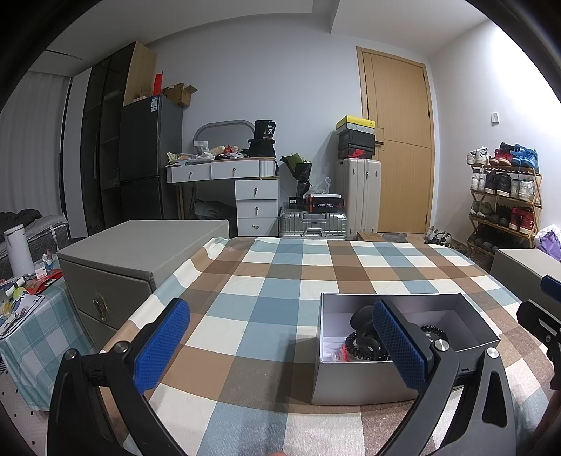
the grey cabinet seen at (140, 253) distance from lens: 36 cm
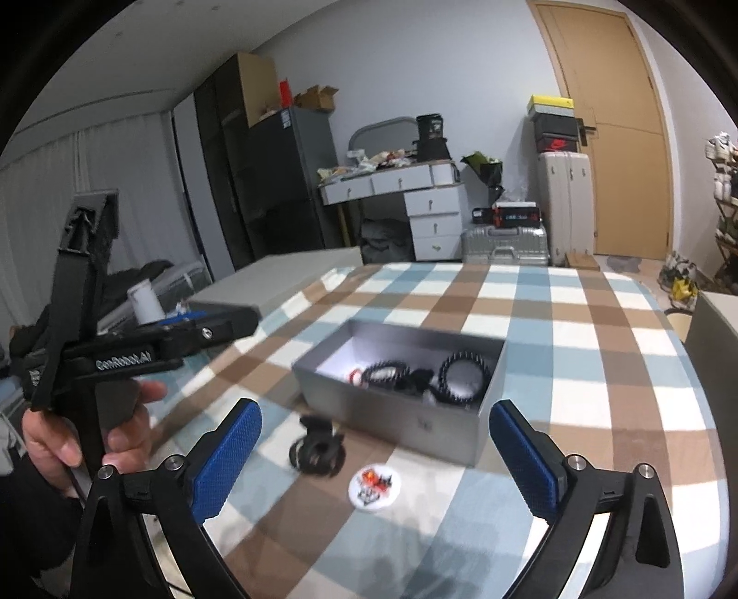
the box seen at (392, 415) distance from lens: 21 cm
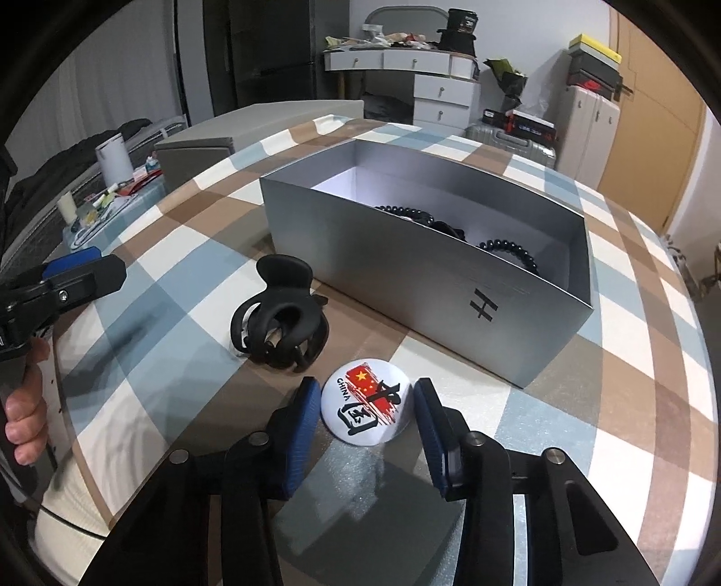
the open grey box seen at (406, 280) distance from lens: 13 cm
